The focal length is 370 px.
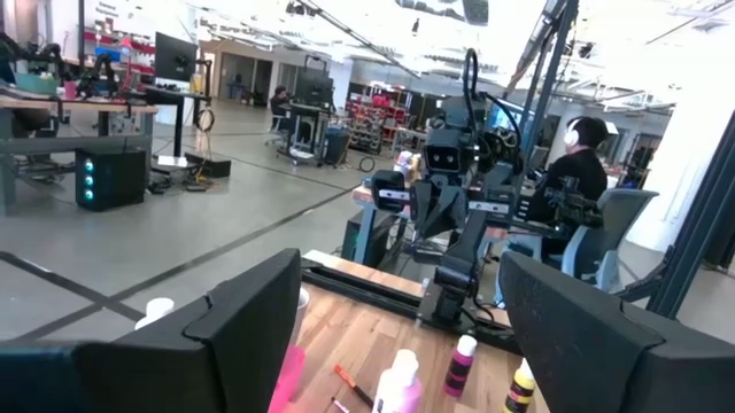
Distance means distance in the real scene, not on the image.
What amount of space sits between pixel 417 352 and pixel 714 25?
17.173ft

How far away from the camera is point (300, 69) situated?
5.488 meters

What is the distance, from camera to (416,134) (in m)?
5.367

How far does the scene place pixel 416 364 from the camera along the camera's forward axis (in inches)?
16.80

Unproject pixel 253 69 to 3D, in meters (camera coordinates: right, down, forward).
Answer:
(-1.764, -2.130, 5.606)

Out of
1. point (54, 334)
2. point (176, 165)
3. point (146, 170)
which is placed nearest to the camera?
point (54, 334)

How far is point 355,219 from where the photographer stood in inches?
102.39

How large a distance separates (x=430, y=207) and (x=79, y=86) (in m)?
3.705

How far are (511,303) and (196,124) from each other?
16.278ft

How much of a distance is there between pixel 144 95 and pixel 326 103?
2628 millimetres

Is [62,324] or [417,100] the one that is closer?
[62,324]

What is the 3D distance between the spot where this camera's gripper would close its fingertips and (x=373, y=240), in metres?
2.094

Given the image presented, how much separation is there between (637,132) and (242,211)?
4822 millimetres

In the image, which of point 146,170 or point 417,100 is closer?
point 146,170

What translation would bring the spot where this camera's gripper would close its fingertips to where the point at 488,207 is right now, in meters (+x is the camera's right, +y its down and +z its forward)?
(0.141, -0.023, 0.364)

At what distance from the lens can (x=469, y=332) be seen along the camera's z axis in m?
0.781

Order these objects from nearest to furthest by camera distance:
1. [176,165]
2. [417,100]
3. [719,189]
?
1. [719,189]
2. [176,165]
3. [417,100]

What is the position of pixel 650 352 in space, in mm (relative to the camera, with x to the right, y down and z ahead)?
(44, 22, 57)

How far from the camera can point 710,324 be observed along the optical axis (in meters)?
3.201

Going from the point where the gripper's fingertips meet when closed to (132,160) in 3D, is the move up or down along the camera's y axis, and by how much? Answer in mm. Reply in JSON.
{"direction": "up", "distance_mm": 470}

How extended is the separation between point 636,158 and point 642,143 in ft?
0.711

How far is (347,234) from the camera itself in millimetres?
2590

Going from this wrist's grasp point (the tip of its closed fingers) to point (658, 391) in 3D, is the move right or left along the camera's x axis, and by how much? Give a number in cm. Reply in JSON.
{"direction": "right", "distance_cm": 3.4}

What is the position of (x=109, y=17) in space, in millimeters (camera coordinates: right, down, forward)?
(-3051, -2257, 4313)

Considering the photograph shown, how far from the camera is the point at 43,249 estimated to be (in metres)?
2.429

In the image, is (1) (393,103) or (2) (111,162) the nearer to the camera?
(2) (111,162)

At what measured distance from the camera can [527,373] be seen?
575 millimetres
